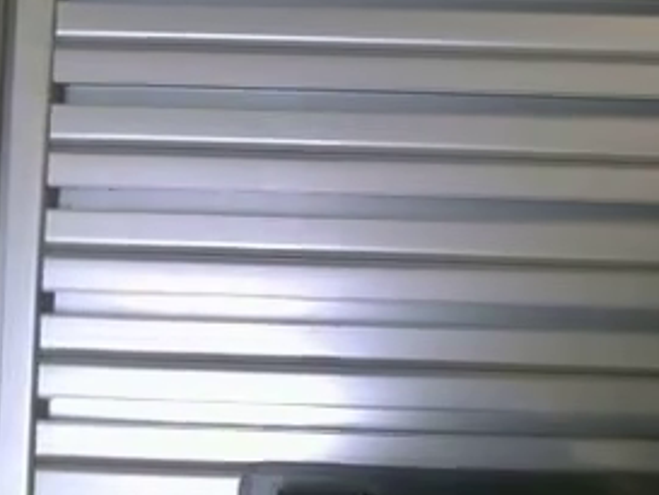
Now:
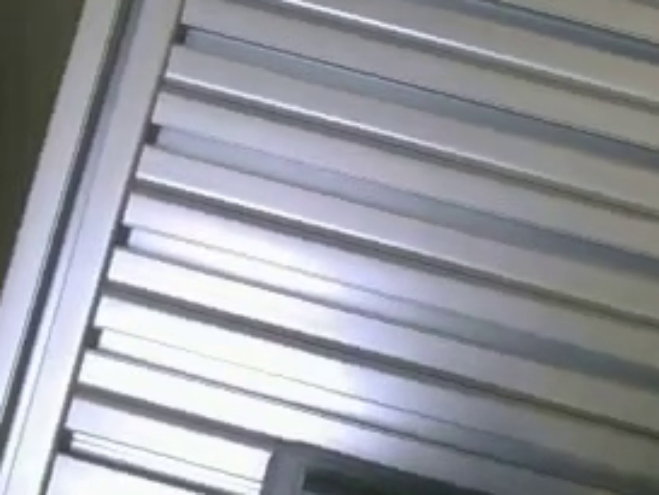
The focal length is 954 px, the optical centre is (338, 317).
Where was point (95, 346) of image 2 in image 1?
[45, 415]
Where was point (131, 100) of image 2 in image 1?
[24, 168]
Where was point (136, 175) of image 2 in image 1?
[45, 239]
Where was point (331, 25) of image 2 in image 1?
[203, 48]
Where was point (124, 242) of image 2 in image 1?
[50, 308]
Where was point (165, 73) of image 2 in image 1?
[50, 135]
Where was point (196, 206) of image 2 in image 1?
[113, 255]
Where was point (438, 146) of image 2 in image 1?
[334, 141]
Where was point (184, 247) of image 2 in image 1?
[110, 299]
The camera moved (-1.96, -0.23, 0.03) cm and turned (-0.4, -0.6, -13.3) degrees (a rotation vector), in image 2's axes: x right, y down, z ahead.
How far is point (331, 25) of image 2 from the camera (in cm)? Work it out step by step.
Match in image 1: (203, 48)
Lens distortion: small
With the camera's turn undone = (203, 48) rotated by (0.4, 0.6, 13.3) degrees = (279, 18)
Shift in x = 279 - 331 = -52 px
Pixels from centre = 279 - 338 = -59 px
Depth = (focal length × move right - pixels from centre × move ahead) / shift = (954 × (-1.96) - (-59) × 0.03) / (-52) = (-1869.84 - (-1.77)) / (-52) = -1868.07 / (-52) = 35.9 cm
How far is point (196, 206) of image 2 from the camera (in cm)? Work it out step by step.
Match in image 1: (113, 255)
Lens distortion: small
With the camera's turn undone = (113, 255) rotated by (0.4, 0.6, 13.3) degrees = (144, 200)
Shift in x = 144 - 196 = -52 px
Pixels from centre = 144 - 338 = -194 px
Depth = (focal length × move right - pixels from centre × move ahead) / shift = (954 × (-1.96) - (-194) × 0.03) / (-52) = (-1869.84 - (-5.82)) / (-52) = -1864.02 / (-52) = 35.8 cm
